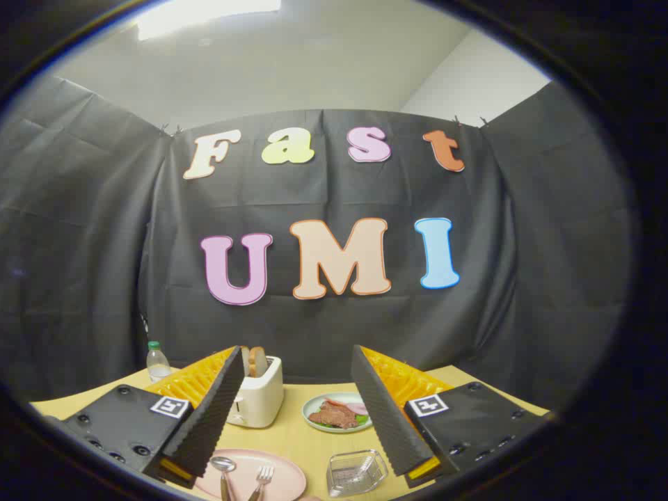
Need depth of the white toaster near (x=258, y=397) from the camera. Approximately 35.0 centimetres.
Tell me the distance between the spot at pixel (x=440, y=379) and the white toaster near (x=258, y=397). Approximately 57.8 centimetres.
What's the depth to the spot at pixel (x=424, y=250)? Approximately 77.7 centimetres.
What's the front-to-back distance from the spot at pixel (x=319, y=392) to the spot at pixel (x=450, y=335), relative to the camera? Approximately 12.7 centimetres.
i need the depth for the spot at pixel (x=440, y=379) Approximately 57.6 centimetres.
